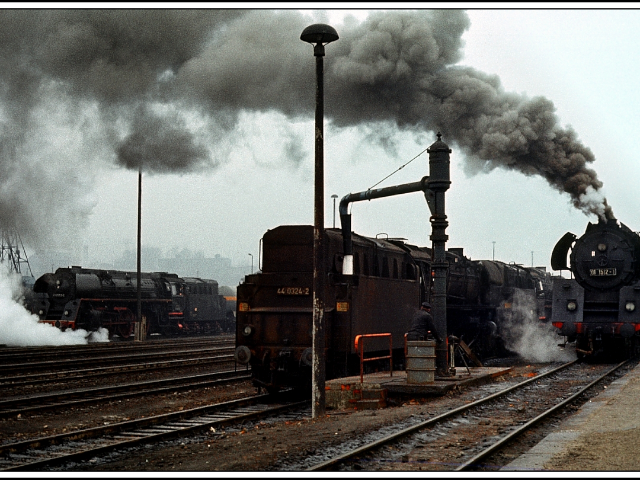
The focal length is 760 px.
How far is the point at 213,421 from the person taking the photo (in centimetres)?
1125

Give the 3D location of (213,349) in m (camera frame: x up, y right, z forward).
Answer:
(-4.01, -3.93, 27.94)

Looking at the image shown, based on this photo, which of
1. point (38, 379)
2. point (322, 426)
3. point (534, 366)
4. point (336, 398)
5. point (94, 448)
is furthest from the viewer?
point (534, 366)

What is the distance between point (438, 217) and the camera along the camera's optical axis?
573 inches

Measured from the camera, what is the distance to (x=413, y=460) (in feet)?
27.7

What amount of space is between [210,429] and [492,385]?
7002mm

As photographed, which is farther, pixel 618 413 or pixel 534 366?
pixel 534 366

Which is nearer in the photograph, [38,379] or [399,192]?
[399,192]

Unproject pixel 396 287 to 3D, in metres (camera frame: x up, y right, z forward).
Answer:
(-1.05, 1.69, 16.94)

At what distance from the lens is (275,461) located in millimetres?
8225

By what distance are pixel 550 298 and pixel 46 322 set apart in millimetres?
21419

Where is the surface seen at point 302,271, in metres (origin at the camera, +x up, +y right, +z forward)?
(-0.60, -0.33, 14.30)

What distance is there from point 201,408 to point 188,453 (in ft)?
10.8

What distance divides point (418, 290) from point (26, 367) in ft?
33.6

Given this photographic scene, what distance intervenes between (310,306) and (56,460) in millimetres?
6383

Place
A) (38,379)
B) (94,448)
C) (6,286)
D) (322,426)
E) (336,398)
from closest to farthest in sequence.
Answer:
1. (94,448)
2. (322,426)
3. (336,398)
4. (38,379)
5. (6,286)

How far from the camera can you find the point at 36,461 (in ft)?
27.3

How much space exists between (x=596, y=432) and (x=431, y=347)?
13.7ft

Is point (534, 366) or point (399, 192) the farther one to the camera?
point (534, 366)

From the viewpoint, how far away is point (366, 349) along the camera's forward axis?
14.8m

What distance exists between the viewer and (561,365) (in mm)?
20301

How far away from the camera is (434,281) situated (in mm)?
14984

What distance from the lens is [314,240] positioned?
12047 millimetres
